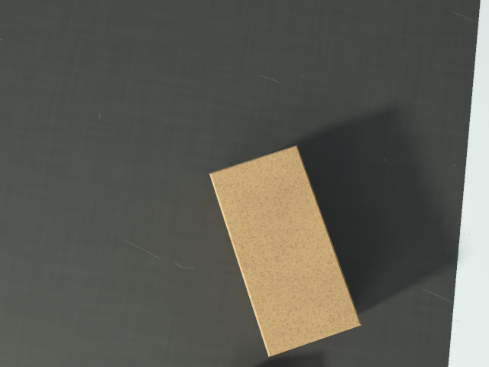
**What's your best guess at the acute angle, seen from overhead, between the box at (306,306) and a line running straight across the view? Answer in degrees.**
72 degrees

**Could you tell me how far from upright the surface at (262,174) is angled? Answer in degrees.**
90 degrees

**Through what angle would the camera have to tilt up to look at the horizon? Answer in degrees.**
79 degrees

